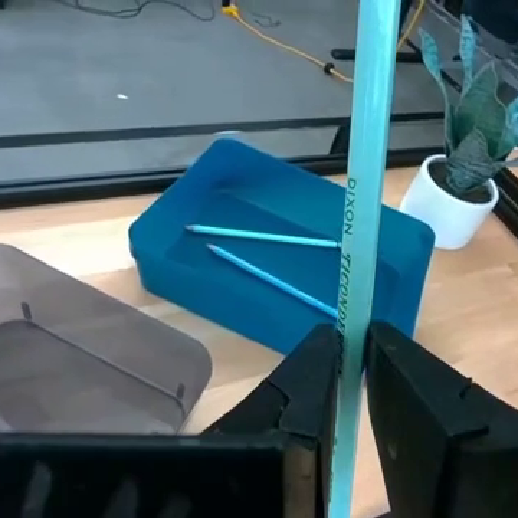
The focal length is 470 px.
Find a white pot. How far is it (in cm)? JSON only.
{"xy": [453, 216], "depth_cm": 54.1}
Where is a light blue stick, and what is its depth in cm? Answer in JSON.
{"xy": [376, 30], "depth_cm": 8.4}
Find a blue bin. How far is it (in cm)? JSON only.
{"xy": [242, 189], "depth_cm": 54.1}
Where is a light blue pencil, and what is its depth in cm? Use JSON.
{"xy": [220, 251], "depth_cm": 47.5}
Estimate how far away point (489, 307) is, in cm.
53.5
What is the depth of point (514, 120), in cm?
46.7
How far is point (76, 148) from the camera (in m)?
1.883
